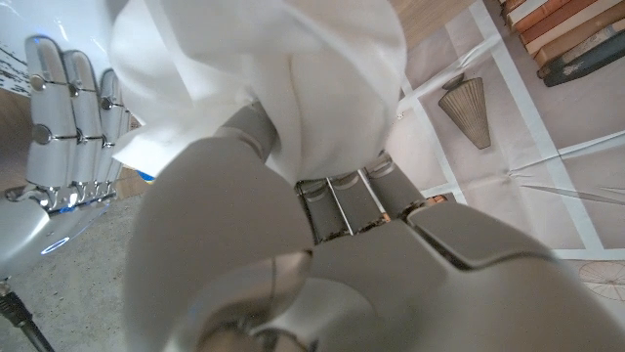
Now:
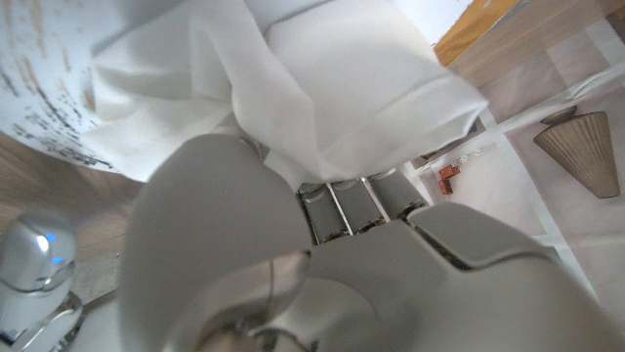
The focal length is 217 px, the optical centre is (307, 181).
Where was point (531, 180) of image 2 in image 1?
[437, 138]
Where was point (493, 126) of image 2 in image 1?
[410, 92]
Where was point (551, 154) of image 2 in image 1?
[449, 115]
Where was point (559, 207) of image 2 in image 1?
[454, 159]
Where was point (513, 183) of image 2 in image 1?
[425, 142]
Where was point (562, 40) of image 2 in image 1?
[455, 16]
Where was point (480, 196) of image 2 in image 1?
[403, 155]
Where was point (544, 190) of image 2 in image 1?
[445, 145]
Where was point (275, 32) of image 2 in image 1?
out of view
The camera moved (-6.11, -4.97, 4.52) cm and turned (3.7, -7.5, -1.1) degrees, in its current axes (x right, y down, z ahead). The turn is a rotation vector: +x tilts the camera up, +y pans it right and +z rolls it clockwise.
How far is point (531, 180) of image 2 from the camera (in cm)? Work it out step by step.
Match in image 1: (437, 138)
Lens distortion: small
Corrected for the turn = (437, 138) rotated by (-3.7, 7.5, 1.1) degrees = (478, 152)
Disparity in x = 478 - 531 = -53 px
Pixels from centre = 478 - 307 = 171 px
Depth = (focal length × move right - pixels from centre × move ahead) / disparity = (217 × (-6.11) - 171 × 4.52) / (-53) = (-1325.87 - 772.92) / (-53) = -2098.79 / (-53) = 39.6 cm
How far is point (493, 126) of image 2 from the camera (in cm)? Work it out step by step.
Match in image 1: (410, 92)
Lens distortion: small, but non-square pixels can throw off triangulation
Depth ≈ 41.8 cm
